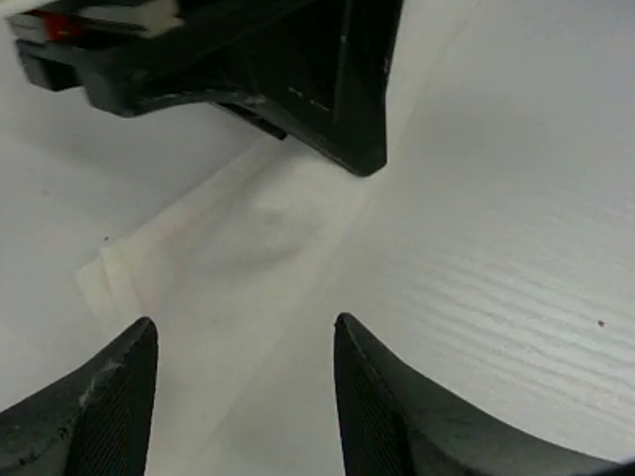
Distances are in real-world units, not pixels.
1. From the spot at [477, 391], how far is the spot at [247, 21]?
About 6.0 in
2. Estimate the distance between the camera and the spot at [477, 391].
About 9.2 in
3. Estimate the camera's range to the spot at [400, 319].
About 9.5 in
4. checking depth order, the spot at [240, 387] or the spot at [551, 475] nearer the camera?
The spot at [551, 475]
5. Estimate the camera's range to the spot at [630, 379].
About 9.1 in
